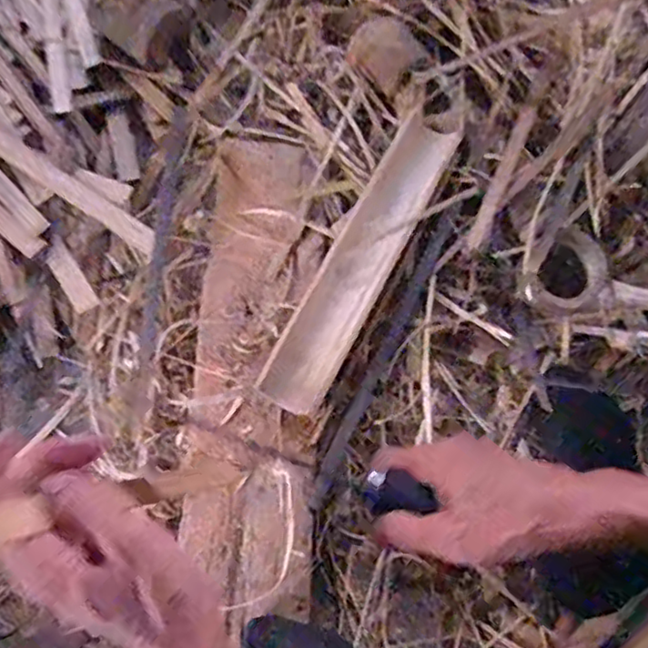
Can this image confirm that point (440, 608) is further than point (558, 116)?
No

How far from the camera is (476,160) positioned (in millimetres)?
689

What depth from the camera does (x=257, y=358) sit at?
63.5 centimetres

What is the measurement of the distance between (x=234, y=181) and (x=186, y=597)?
486 millimetres

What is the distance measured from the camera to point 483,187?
683 mm

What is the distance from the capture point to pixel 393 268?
658 millimetres

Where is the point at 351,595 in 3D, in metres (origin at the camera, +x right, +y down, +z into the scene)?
(0.026, 0.251, 0.600)

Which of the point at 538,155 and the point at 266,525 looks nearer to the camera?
the point at 266,525

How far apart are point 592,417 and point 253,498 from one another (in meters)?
0.335

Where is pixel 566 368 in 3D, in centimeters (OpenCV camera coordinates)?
(24.2, 4.5, 66.0)

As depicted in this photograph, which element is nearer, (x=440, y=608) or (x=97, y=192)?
(x=440, y=608)

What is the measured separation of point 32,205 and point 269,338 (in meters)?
0.280

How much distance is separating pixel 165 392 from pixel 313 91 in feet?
1.230

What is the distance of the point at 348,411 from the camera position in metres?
0.624

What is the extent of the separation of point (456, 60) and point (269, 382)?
0.430m

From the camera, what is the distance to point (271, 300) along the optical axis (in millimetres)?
655

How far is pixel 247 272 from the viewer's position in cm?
67.1

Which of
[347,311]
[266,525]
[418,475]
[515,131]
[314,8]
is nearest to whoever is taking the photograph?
[418,475]

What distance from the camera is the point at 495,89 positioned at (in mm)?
761

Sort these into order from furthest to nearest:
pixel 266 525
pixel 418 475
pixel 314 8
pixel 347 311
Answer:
pixel 314 8
pixel 347 311
pixel 266 525
pixel 418 475

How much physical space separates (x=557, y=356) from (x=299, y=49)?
0.451m

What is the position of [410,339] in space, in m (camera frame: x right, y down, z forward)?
(0.084, 0.015, 0.648)

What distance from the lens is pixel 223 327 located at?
65.0 centimetres
